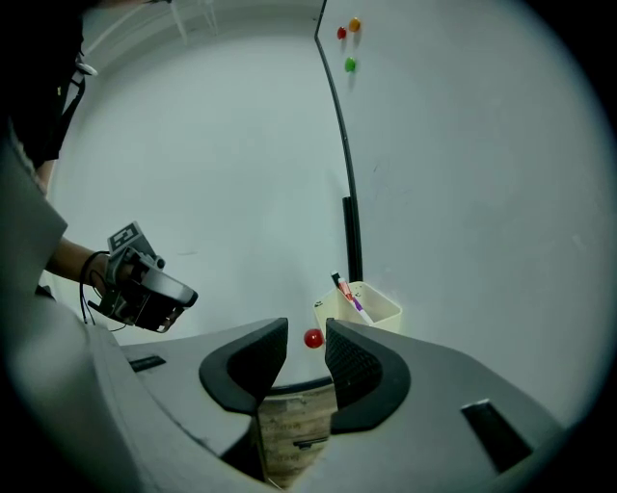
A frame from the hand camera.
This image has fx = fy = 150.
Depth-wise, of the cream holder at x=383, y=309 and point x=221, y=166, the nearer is the cream holder at x=383, y=309.
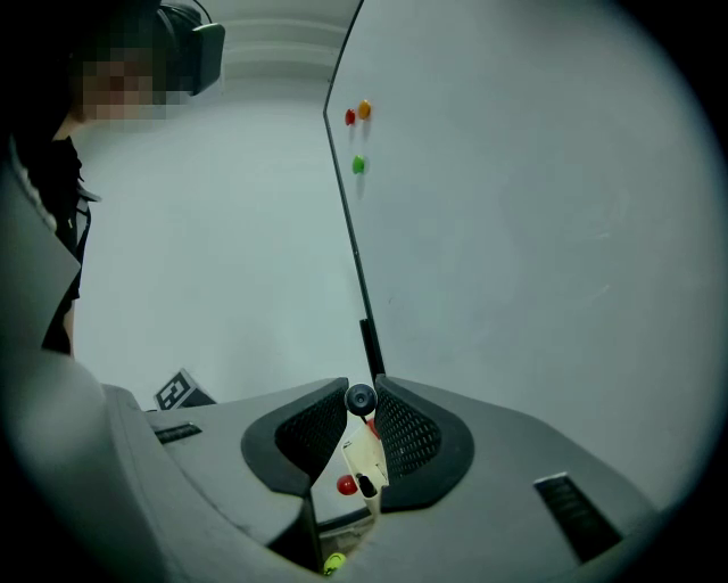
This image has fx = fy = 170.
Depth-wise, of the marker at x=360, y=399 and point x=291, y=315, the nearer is the marker at x=360, y=399.
